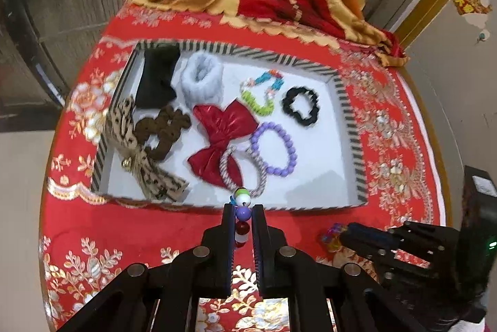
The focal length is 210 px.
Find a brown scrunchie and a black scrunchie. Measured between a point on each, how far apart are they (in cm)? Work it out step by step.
Brown scrunchie: pixel (169, 123), depth ≈ 23.9 cm
Black scrunchie: pixel (291, 95), depth ≈ 30.0 cm
Gap across the image ≈ 16.9 cm
Depth gap = 30.0 - 23.9 = 6.1 cm
Total distance = √(gap across the image² + depth gap²) = √(16.9² + 6.1²) = 18.0 cm
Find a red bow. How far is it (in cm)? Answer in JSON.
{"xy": [232, 123], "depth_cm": 25.3}
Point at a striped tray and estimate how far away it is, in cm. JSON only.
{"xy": [327, 177], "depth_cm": 27.7}
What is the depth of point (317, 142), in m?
0.293
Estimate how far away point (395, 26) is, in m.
0.570
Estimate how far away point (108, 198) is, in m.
0.193
